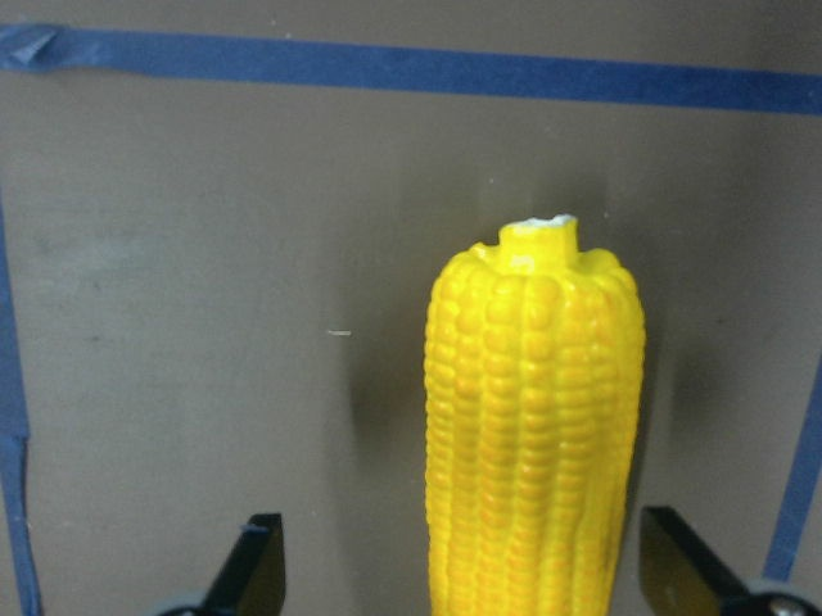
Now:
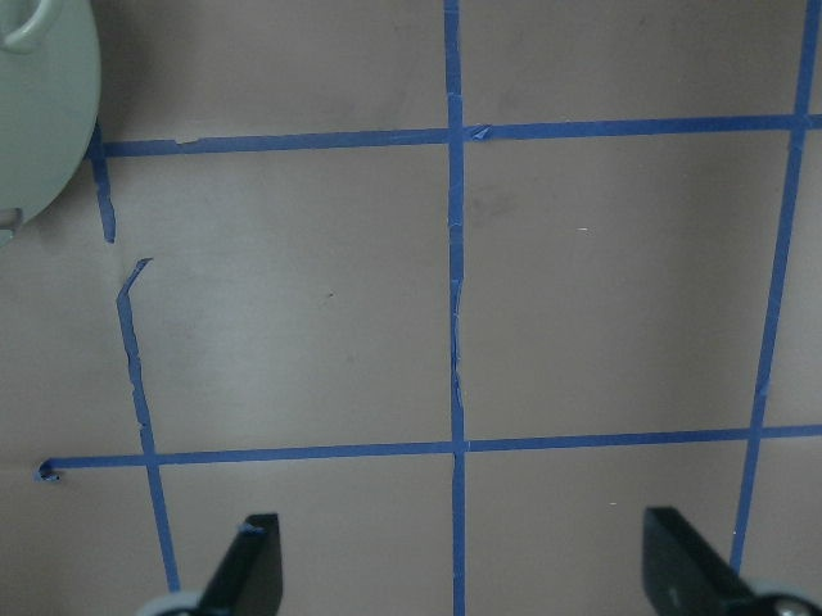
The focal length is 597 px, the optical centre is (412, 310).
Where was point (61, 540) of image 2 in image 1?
out of view
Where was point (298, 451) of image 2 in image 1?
out of view
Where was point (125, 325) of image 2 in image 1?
out of view
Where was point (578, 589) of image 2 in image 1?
out of view
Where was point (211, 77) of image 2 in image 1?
out of view
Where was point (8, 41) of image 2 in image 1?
out of view
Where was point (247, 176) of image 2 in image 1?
out of view
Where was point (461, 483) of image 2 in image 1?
out of view
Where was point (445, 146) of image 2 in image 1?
out of view
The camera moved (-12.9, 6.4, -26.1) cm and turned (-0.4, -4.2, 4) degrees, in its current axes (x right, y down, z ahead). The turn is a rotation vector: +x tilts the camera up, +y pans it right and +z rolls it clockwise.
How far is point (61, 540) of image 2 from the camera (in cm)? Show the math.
Match in image 1: out of view, so can't triangulate
Depth ≈ 49.7 cm
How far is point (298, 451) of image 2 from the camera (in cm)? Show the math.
Match in image 1: out of view, so can't triangulate
Depth ≈ 47.6 cm
